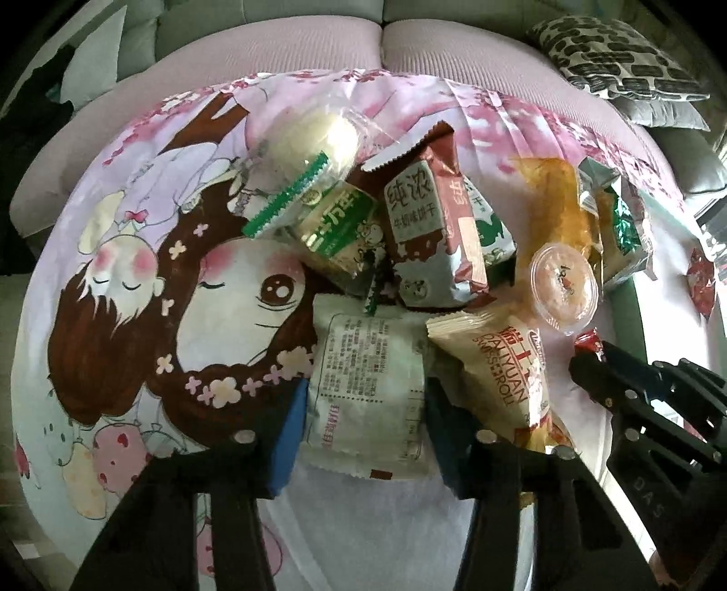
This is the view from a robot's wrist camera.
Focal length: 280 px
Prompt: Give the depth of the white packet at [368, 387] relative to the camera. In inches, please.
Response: It's roughly 4.5 inches from the lens.

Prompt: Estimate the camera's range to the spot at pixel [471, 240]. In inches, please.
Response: About 4.5 inches from the camera.

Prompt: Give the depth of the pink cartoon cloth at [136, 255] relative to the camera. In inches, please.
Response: 5.9 inches or so.

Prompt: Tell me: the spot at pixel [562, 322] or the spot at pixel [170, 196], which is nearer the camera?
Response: The spot at pixel [562, 322] is in front.

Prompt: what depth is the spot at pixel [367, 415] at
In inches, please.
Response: Looks like 4.4 inches.

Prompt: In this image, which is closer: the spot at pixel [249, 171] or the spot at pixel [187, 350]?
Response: The spot at pixel [187, 350] is in front.

